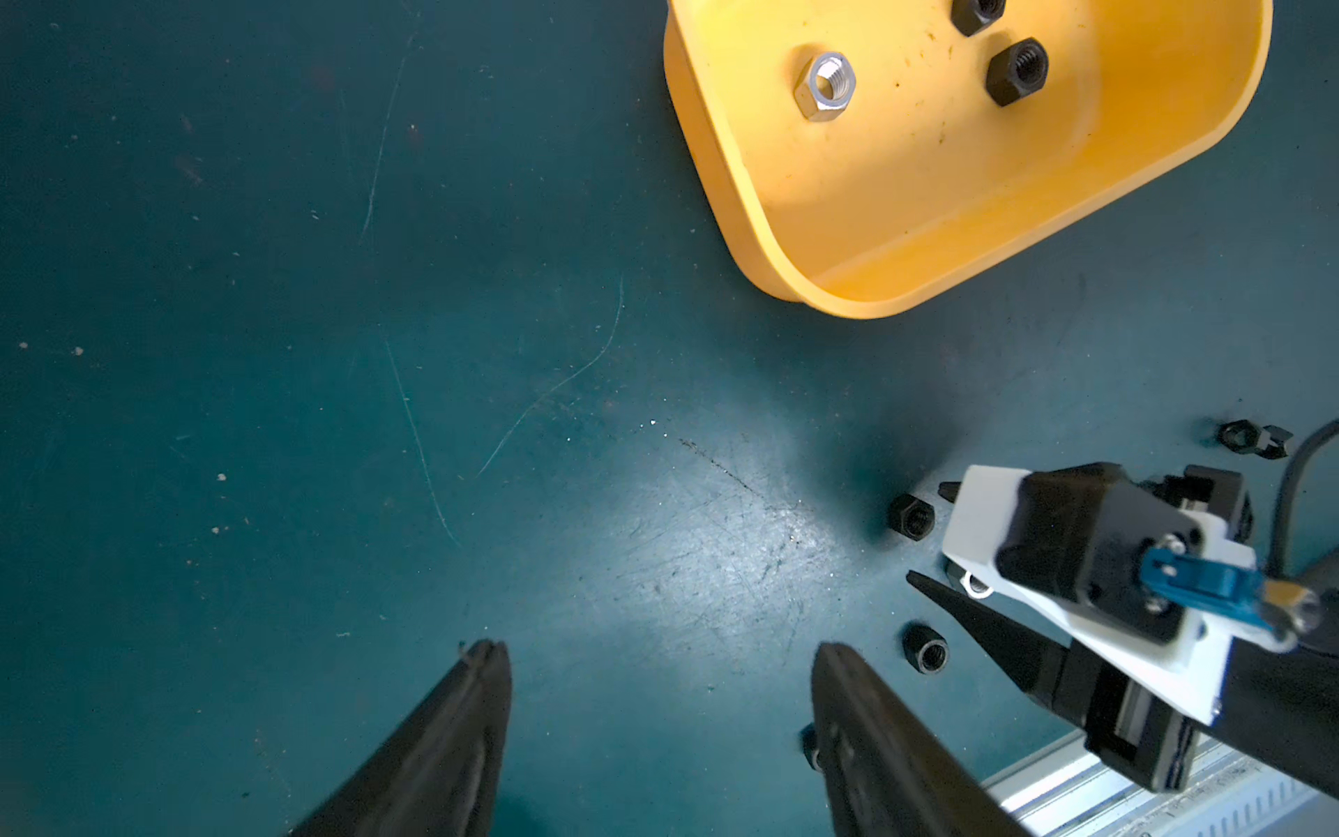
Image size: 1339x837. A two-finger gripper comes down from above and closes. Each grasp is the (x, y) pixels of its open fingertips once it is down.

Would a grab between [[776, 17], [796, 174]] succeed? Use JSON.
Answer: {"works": false, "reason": "slips"}

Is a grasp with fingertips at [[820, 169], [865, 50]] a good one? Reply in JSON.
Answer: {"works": false, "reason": "slips"}

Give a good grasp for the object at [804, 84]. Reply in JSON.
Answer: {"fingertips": [[785, 48], [847, 138]]}

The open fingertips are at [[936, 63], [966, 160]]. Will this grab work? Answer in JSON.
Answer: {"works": false, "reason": "misses"}

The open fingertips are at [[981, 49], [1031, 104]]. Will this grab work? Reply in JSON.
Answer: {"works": true}

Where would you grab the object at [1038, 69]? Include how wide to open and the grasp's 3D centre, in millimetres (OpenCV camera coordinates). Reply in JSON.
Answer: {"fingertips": [[990, 31], [1022, 124]], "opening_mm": 47, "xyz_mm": [178, -158, 242]}

